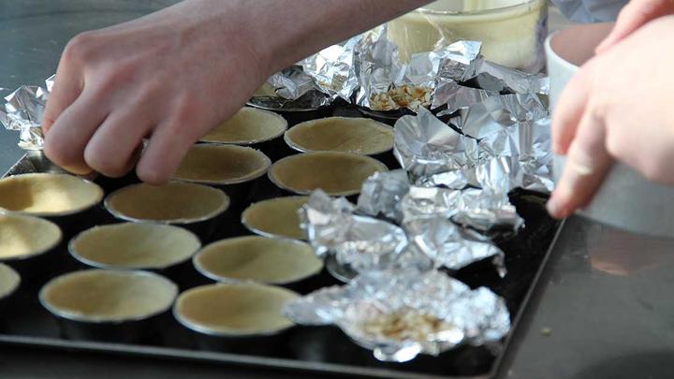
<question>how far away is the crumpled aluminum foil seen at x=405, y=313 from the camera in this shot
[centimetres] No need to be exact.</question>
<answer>87</answer>
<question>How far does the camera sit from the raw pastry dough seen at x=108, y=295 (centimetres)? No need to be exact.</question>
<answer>91</answer>
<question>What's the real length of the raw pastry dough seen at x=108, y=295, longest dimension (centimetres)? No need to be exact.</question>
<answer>8</answer>
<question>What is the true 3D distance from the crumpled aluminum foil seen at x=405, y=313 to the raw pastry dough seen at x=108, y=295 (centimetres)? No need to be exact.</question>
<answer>17</answer>
